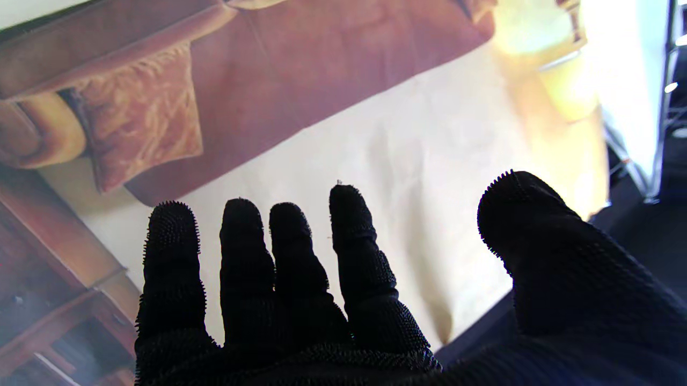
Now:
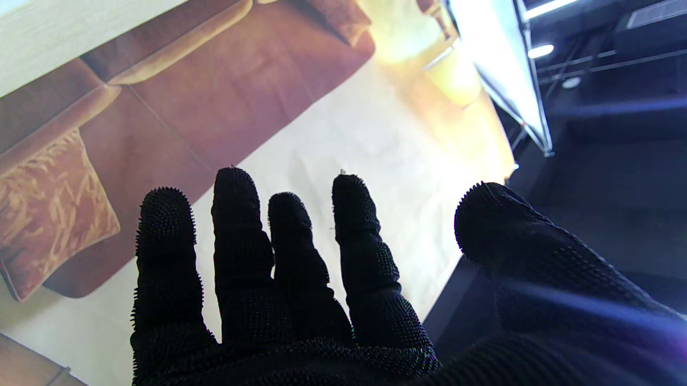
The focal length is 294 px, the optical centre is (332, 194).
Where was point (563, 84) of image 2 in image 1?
[674, 133]
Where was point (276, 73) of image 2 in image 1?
[387, 34]
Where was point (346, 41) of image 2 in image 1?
[469, 15]
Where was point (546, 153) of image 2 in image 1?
[648, 199]
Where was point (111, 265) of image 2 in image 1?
[187, 183]
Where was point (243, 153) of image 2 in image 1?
[331, 110]
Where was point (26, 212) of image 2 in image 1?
[125, 112]
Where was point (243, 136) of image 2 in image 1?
[337, 92]
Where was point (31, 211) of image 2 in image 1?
[131, 112]
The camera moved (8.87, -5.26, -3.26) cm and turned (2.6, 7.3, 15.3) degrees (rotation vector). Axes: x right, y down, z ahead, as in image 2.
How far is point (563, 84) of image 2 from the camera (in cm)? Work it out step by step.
Same point in image 1: (674, 133)
Lens distortion: too large to triangulate
Depth ≈ 337.9 cm
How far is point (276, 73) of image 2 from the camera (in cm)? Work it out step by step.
Same point in image 1: (387, 34)
Lens distortion: small
Without the rotation = (387, 34) rotated by (-2.6, -7.3, -15.3) degrees = (308, 48)
Shift in x = 308 − 276 = 32 px
Pixels from centre = 308 − 332 = -24 px
Depth = (focal length × move right − pixels from centre × move ahead) ÷ shift = (294 × 8.87 − (-24) × (-3.26)) ÷ 32 = (2607.78 − 78.24) ÷ 32 = 2529.54 ÷ 32 = 79.0 cm
